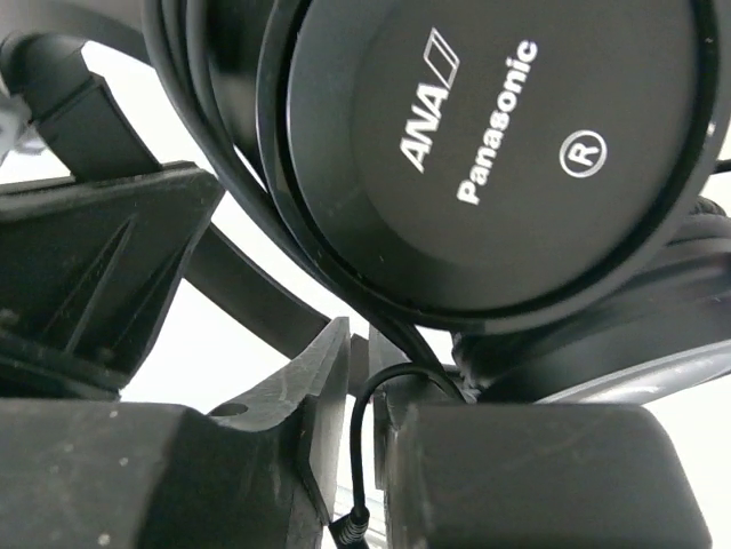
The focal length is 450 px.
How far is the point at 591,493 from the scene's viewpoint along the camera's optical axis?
3.0 cm

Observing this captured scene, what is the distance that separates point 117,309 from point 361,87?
0.347 ft

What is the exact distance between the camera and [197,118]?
8.7 centimetres

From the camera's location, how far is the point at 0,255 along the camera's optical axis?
0.360 feet

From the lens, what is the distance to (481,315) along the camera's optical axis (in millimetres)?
101

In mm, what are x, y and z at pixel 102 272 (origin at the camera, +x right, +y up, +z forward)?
(-81, 0, 131)

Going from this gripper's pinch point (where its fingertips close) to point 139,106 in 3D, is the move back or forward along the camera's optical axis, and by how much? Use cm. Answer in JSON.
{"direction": "forward", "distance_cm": 8.5}

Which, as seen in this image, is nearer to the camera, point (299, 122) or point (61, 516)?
point (61, 516)

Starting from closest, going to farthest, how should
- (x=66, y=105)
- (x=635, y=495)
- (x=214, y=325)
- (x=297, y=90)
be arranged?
(x=635, y=495)
(x=297, y=90)
(x=66, y=105)
(x=214, y=325)

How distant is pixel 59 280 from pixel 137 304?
0.082 ft

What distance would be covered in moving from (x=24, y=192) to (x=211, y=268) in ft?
0.236

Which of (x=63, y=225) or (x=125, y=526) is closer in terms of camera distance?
(x=125, y=526)

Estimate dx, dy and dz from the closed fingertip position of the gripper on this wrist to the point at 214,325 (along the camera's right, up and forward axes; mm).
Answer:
(-98, -16, 138)

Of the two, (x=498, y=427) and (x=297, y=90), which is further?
(x=297, y=90)

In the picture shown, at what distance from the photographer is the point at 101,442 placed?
0.034m

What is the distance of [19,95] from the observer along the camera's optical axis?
111 mm

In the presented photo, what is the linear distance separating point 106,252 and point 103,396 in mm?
44

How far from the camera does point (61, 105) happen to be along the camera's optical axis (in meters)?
0.119

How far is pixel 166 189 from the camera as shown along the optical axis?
145 mm

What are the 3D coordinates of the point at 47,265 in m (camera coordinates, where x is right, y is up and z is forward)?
(-0.088, 0.001, 0.119)

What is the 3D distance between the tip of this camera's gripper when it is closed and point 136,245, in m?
0.075

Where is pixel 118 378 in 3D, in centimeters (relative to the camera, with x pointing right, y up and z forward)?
(-8.1, -3.3, 13.9)

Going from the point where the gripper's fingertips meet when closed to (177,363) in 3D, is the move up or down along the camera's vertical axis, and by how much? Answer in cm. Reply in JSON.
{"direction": "down", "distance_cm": 4.9}

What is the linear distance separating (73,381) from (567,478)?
0.140 m

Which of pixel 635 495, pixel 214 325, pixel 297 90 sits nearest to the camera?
pixel 635 495

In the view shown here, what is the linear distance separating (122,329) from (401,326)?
9.2 centimetres

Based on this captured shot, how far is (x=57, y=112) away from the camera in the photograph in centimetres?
11.9
